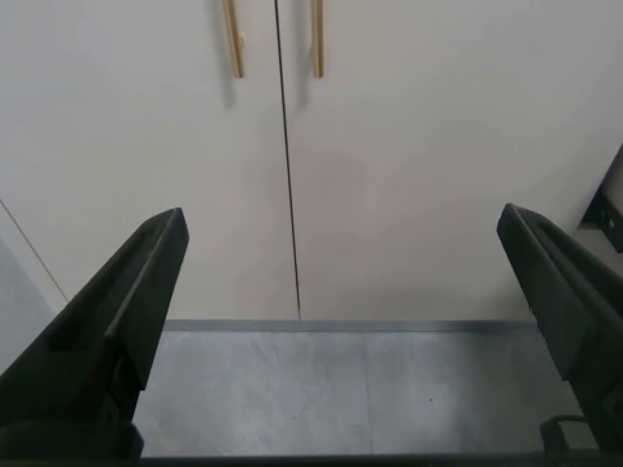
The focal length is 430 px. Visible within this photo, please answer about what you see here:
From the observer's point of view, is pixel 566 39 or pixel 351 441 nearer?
pixel 566 39

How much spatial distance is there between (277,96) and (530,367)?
2.176 ft

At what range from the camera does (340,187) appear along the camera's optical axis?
0.544 meters

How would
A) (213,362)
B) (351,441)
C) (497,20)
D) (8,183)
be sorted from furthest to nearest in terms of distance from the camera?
(213,362) > (351,441) > (8,183) > (497,20)

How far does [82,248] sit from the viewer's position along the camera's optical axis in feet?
2.014

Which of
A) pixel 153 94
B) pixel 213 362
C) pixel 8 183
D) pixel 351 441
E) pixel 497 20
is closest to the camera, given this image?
pixel 497 20

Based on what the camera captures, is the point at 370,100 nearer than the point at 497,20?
No

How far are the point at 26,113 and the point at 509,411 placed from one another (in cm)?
82.5

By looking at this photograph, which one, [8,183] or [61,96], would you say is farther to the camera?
[8,183]

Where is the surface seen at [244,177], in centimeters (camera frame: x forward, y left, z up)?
(53.2, 8.4, 7.1)

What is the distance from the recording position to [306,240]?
1.989 ft

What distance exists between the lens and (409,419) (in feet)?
2.323

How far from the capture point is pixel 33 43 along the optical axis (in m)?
0.422

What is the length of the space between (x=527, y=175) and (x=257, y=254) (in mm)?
380

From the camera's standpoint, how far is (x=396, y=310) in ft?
2.352

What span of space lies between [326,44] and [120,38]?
20.5 centimetres

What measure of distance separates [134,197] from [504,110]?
0.464m

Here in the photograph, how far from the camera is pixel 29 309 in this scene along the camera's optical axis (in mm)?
657

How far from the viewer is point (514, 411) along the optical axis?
0.709m

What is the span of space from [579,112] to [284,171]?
34.5 cm

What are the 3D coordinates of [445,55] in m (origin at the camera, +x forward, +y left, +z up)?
(0.429, -0.136, 0.182)

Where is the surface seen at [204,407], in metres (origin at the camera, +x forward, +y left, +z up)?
(0.733, 0.188, -0.306)

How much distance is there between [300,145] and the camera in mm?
502
